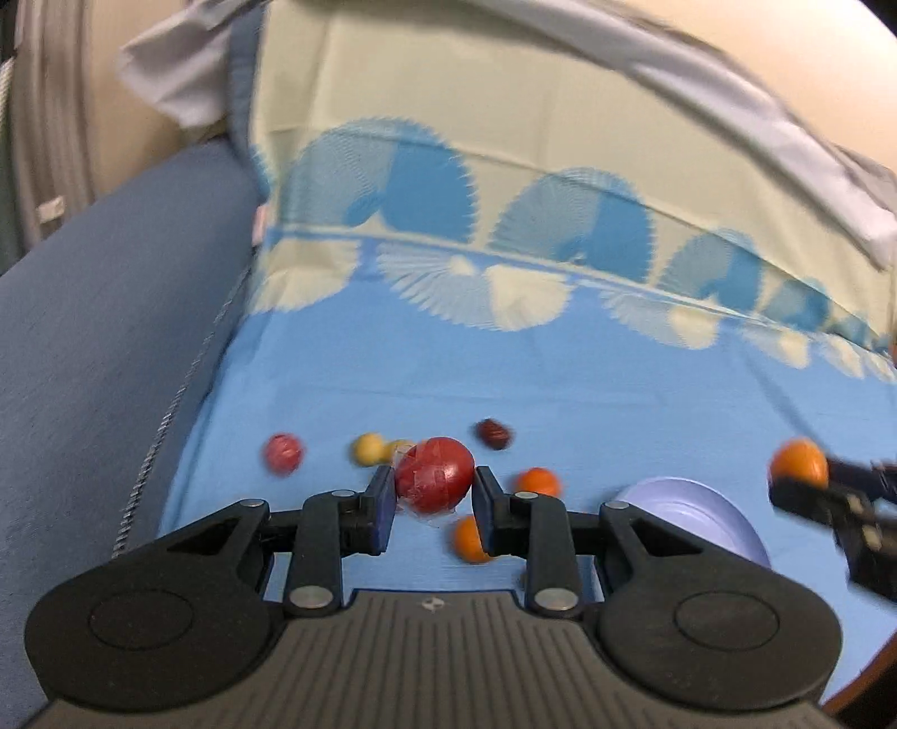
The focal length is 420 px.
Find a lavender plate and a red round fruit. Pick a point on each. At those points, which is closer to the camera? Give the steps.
Lavender plate: pixel (700, 518), depth ≈ 32.7 cm
Red round fruit: pixel (436, 469), depth ≈ 14.8 cm
Comparison: 14.8 < 32.7
Answer: red round fruit
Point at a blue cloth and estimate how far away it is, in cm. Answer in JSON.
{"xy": [616, 392], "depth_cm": 45.2}
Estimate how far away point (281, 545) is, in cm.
9.2
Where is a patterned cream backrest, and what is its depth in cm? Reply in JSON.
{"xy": [504, 112], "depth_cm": 46.7}
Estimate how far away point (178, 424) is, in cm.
30.5
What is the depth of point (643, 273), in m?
0.611
